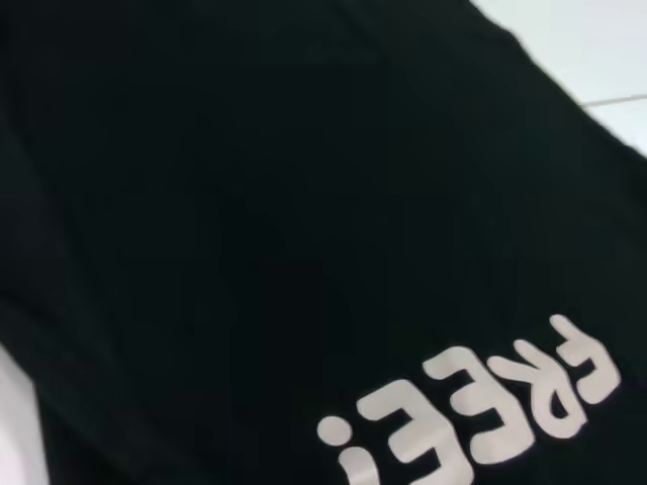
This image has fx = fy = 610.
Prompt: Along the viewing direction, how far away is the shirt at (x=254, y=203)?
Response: around 31.9 cm

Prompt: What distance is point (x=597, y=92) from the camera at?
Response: around 53.2 cm

